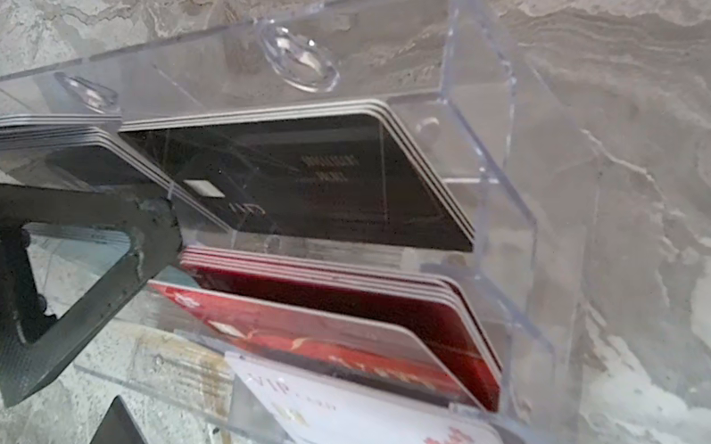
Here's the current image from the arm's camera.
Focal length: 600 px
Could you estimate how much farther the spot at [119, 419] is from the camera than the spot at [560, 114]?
Around 8.7 centimeters.
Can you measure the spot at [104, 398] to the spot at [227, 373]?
Around 8.2 centimeters.
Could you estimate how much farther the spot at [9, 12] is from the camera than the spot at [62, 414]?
Around 19.1 centimeters.
